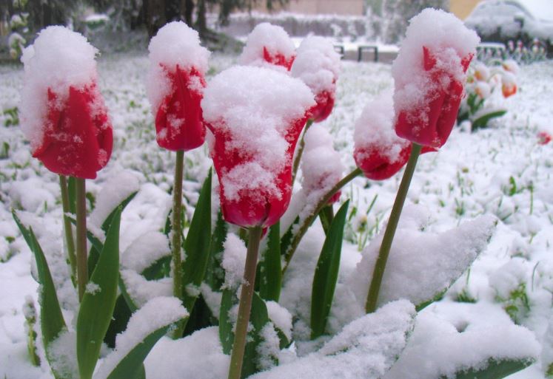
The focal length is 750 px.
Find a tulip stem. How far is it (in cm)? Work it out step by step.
Location: (177, 228)
Endpoints: (175, 336), (180, 150)
Span in the image = √((180 - 175)² + (336 - 150)²) = 186 px
True span ≈ 12.1 cm
Depth = focal length × true span / span in the image = 750 × 12.1 / 186 = 48.8 cm
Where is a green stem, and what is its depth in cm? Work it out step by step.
Location: (391, 230)
Endpoints: (366, 312), (415, 143)
Span in the image = √((415 - 366)² + (312 - 143)²) = 176 px
True span ≈ 10.8 cm
Depth = focal length × true span / span in the image = 750 × 10.8 / 176 = 46.0 cm
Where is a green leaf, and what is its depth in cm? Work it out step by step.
Location: (197, 245)
Endpoints: (188, 310), (210, 170)
Span in the image = √((210 - 188)² + (310 - 170)²) = 142 px
True span ≈ 9.9 cm
Depth = focal length × true span / span in the image = 750 × 9.9 / 142 = 52.3 cm
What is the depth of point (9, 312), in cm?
66.9
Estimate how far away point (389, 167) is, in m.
0.50
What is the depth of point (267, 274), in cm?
50.9
